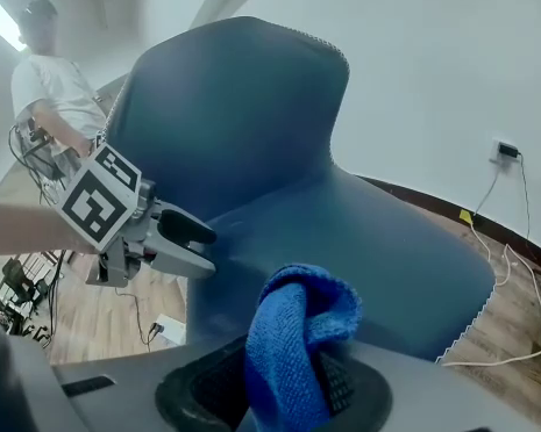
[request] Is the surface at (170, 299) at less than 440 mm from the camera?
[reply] No
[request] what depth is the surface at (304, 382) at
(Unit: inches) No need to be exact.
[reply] 2
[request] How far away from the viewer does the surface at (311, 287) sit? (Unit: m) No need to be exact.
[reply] 0.09
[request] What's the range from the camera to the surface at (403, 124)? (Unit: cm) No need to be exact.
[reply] 65
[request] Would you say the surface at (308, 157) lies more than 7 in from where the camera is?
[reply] Yes
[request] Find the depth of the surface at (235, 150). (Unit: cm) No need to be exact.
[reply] 33
